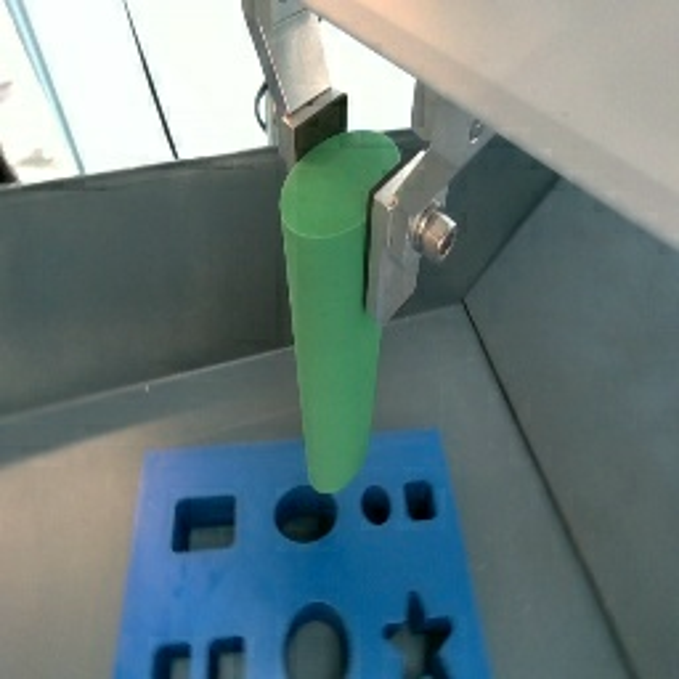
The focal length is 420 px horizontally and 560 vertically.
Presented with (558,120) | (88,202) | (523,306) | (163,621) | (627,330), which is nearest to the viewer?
(558,120)

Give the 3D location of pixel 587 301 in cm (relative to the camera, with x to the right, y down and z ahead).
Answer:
(23.0, -2.6, 37.0)

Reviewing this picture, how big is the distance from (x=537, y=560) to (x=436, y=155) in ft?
1.062

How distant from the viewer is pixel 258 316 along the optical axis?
39.7cm

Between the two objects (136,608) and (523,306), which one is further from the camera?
(523,306)

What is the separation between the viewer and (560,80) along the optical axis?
63 millimetres

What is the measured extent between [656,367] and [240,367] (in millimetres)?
358

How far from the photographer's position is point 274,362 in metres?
0.414

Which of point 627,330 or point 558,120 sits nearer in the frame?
point 558,120

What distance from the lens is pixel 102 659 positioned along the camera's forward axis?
11.38 inches

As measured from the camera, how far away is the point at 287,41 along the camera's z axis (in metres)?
0.118

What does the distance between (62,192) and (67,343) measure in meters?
0.105

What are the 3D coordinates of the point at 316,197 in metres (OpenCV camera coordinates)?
(-0.004, -0.031, 0.122)

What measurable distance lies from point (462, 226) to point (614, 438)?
193 mm

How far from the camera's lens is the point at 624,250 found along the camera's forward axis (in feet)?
1.163

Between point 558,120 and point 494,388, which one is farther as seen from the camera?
point 494,388

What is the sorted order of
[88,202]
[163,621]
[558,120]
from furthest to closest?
[88,202] > [163,621] > [558,120]

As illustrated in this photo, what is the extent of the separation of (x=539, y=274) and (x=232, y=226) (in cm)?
29.5

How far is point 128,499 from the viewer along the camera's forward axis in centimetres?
34.1

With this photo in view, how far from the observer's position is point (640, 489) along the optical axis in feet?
1.043

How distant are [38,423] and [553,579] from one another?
1.483 feet

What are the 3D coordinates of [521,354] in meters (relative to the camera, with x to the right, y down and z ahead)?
(0.186, 0.011, 0.404)

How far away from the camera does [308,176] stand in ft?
0.418
